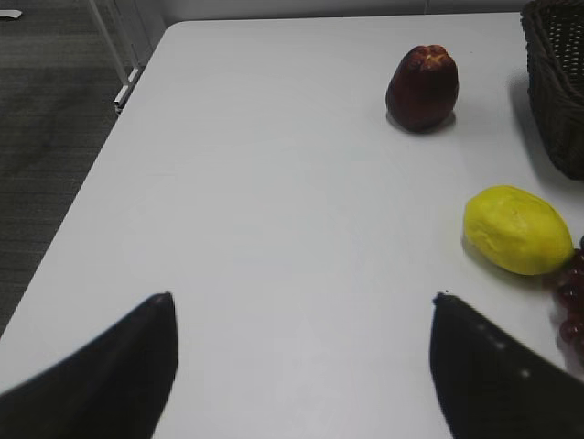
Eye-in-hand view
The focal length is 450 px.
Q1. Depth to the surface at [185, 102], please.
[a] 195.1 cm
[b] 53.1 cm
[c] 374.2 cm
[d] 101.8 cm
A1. b

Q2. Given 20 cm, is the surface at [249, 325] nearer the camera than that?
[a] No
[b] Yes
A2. a

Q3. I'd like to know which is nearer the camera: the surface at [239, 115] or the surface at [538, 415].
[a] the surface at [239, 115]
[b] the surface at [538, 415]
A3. b

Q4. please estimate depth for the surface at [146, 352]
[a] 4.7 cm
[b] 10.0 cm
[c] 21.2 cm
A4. b

